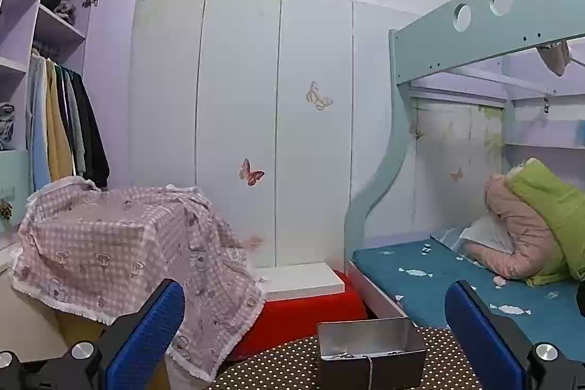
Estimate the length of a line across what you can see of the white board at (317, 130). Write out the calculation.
Actual span ≈ 38.6 cm
Edge pixels: (277, 129), (350, 131)
Span in pixels = √((350 − 277)² + (131 − 129)²) = 73 px
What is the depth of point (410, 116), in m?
1.758
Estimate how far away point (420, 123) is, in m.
1.781
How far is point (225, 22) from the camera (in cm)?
144.6
